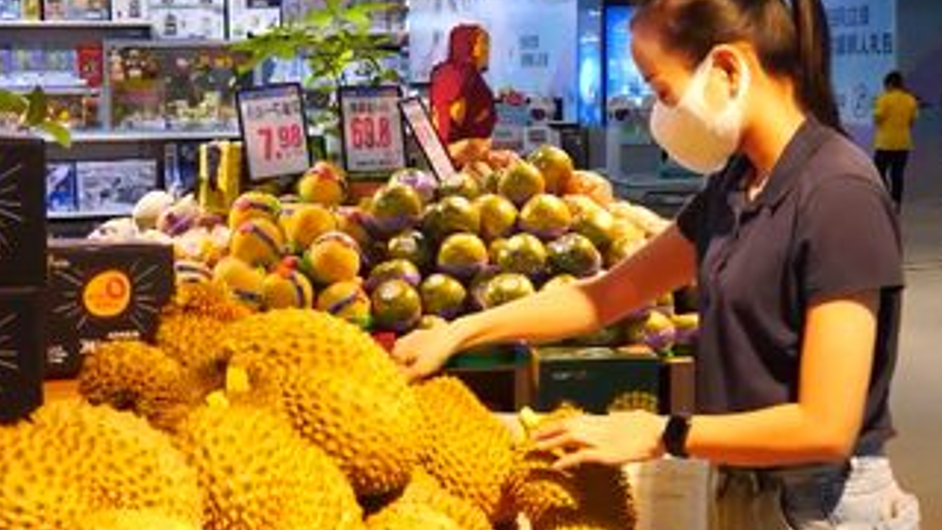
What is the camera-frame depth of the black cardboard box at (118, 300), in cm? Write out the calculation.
Edge pixels: (69, 239), (69, 378)
Physical span across the view ≈ 22.4 cm
Span in pixels = 378 - 239 = 139 px
Focal length ≈ 1540 px
Distance from the camera = focal length * physical span / span in pixels = 1540 * 22.4 / 139 = 248.2 cm
